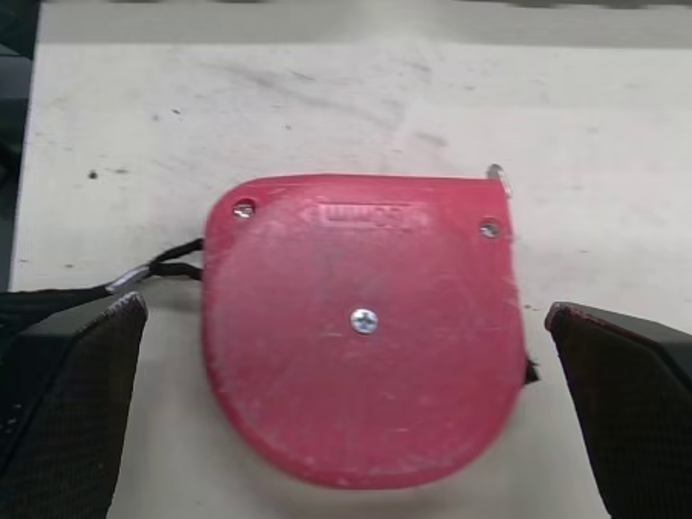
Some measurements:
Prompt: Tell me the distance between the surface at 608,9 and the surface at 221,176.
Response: They're about 10.8 centimeters apart.

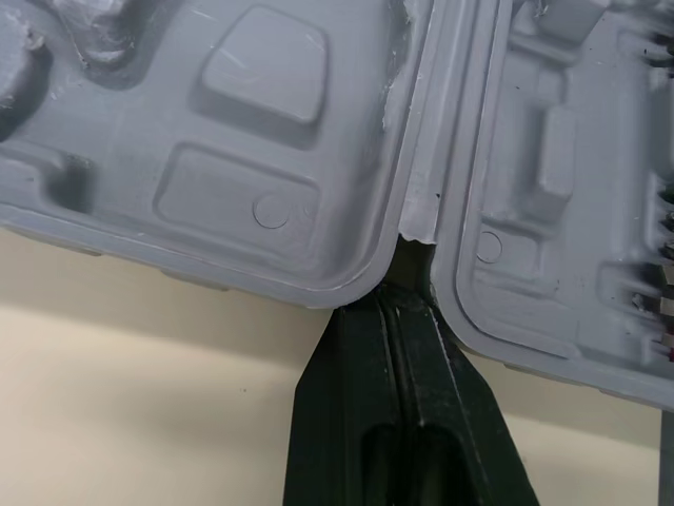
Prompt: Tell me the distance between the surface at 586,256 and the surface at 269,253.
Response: They're about 7.9 centimeters apart.

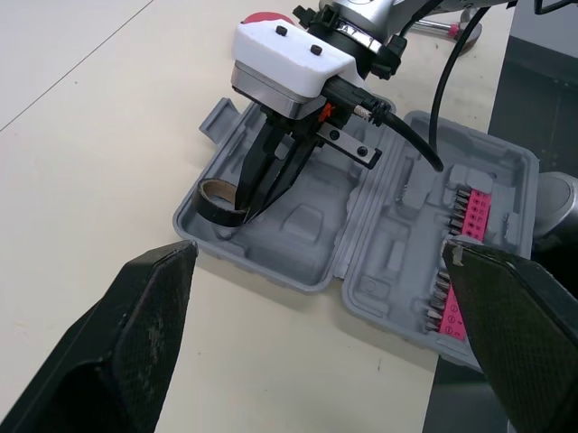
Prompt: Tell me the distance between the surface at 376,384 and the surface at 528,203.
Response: They're about 18.5 centimeters apart.

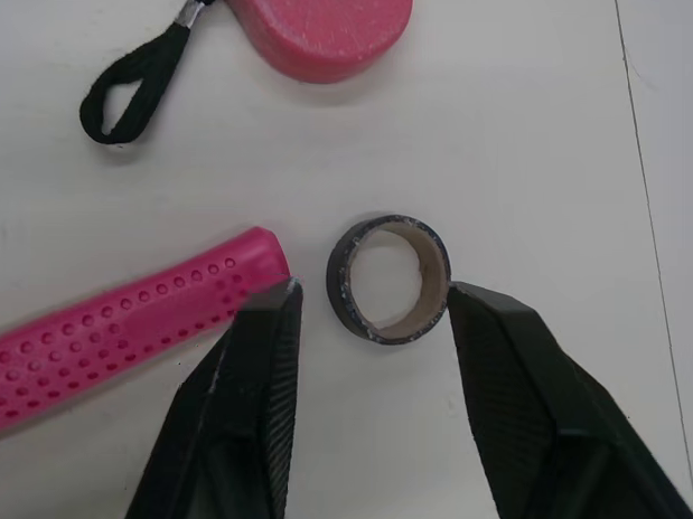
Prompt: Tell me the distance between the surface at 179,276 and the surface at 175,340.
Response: They're about 1.7 centimeters apart.

